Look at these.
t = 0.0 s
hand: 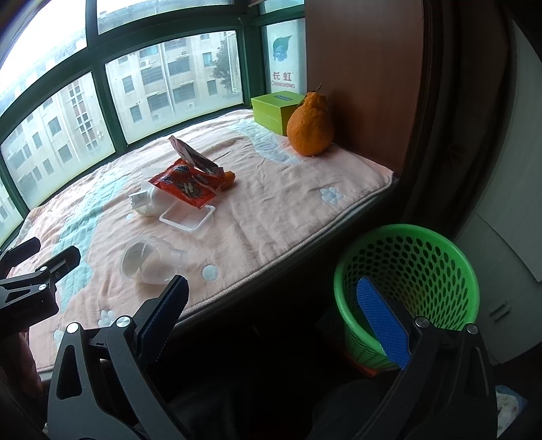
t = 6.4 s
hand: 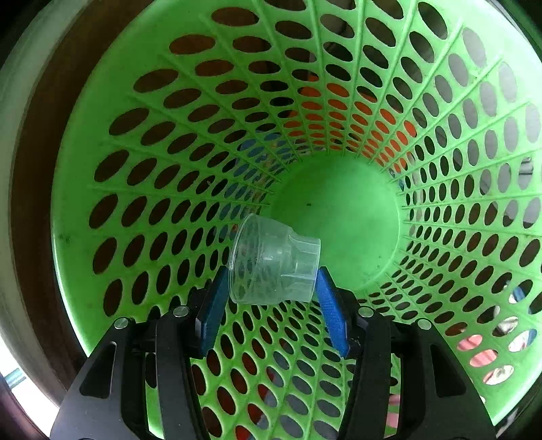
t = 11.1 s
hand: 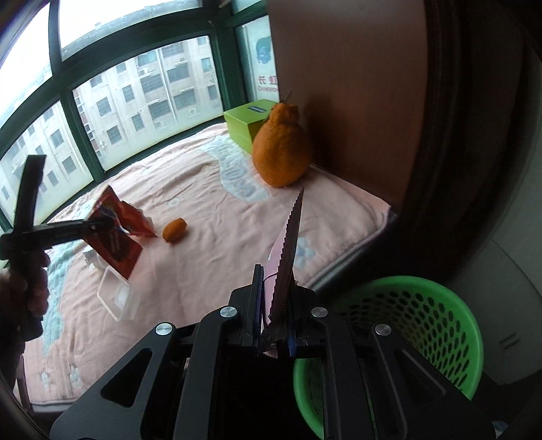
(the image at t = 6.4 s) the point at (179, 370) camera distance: 0.045 metres
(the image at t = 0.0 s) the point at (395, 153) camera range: 0.356 metres
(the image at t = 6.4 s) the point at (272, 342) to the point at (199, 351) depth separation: 0.108 metres
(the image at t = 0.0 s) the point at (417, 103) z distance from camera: 0.261 metres
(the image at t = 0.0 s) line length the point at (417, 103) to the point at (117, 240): 0.606 metres
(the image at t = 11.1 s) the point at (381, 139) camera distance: 0.249 metres
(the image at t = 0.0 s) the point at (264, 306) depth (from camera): 0.306 metres
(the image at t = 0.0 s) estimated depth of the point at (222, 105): 0.824 metres
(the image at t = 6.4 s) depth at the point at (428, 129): 0.101 metres
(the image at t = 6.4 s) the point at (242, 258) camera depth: 0.115 metres
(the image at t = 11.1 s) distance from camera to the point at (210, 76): 0.670 metres
